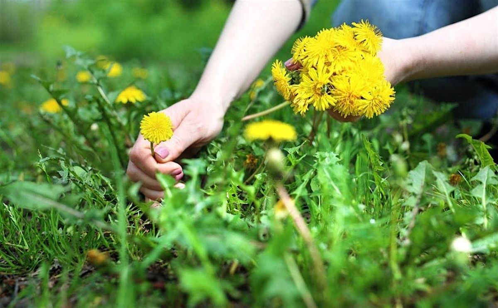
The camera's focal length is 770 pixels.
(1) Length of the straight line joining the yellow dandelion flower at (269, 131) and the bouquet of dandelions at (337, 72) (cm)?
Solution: 13.1
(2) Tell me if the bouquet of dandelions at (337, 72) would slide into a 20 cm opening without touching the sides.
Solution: Yes.
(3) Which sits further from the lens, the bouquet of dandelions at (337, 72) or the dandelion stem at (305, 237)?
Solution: bouquet of dandelions
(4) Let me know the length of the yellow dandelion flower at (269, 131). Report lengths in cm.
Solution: 4.1
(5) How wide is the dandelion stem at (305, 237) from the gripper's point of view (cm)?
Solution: 0.6
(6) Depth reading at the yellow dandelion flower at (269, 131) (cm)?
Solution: 62.9
